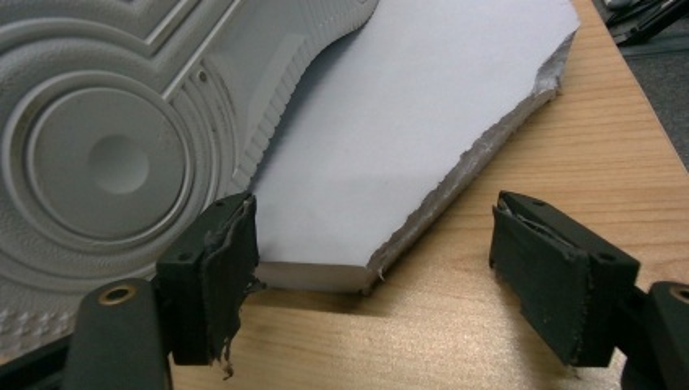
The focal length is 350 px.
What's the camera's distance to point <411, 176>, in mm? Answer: About 113 mm
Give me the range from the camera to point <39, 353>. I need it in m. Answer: About 0.058 m
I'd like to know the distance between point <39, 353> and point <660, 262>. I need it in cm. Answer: About 14.1 cm
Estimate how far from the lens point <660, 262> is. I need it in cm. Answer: About 9.5 cm
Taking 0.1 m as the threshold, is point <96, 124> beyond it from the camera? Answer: No
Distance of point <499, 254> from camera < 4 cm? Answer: No
